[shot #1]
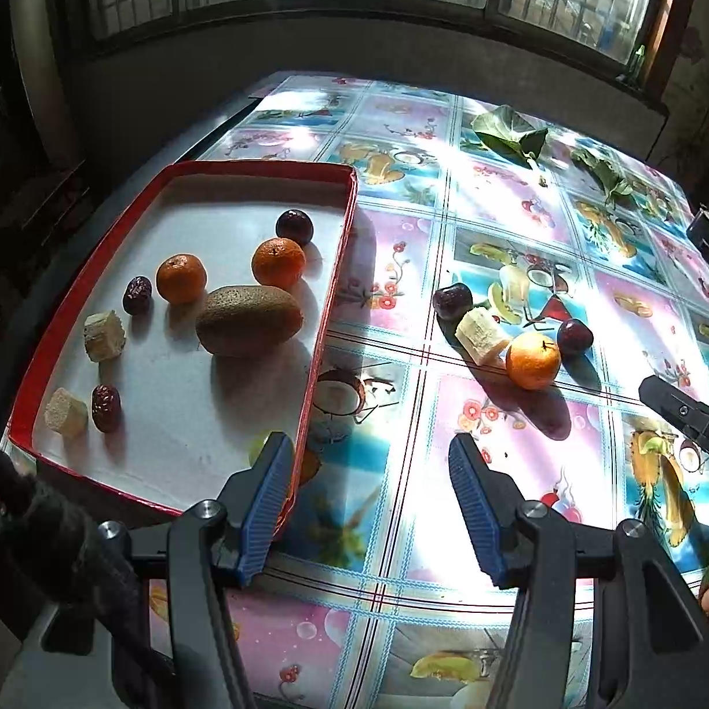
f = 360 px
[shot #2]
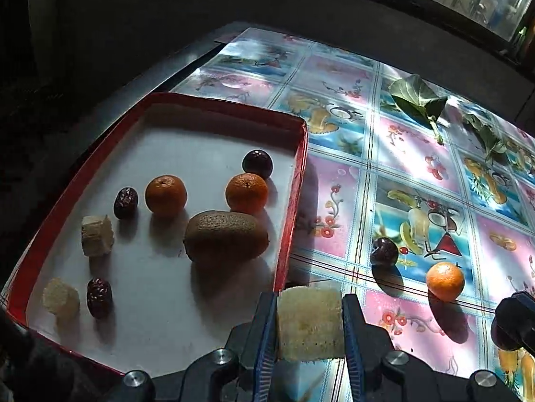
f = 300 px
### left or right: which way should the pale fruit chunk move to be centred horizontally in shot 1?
Left

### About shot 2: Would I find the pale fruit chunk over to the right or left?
Left

